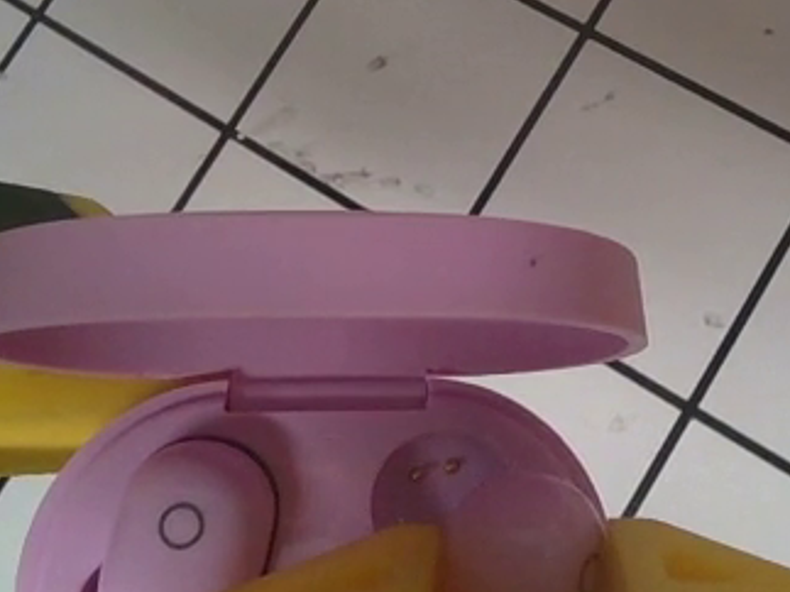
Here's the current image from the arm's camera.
To get the raised lid at pixel column 309, row 294 onto the earbud at pixel column 527, row 561, is the required image direction down or up? -> down
To back the gripper away from the raised lid at pixel column 309, row 294 along the image's horizontal axis, should it move left or right? -> right
Across the image, toward the earbud at pixel column 527, row 561, which way does the raised lid at pixel column 309, row 294 need to go? Left or right? -> right
